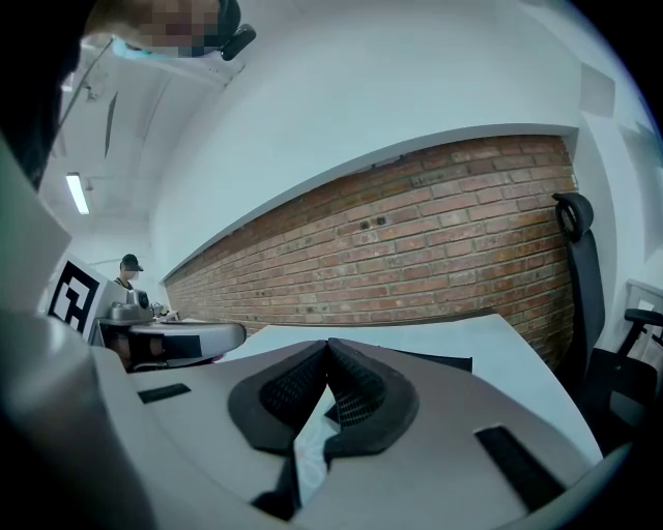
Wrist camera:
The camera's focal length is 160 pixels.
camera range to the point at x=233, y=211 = 0.766 m.
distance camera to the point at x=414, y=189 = 0.528 m.
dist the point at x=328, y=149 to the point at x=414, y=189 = 0.358 m.
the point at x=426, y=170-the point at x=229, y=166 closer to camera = The point at x=426, y=170.
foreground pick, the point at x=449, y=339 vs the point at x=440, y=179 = The point at x=449, y=339.
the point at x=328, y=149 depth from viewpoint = 0.503 m.
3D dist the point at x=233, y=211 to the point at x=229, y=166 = 0.293 m.
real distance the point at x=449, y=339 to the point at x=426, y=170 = 0.612 m.
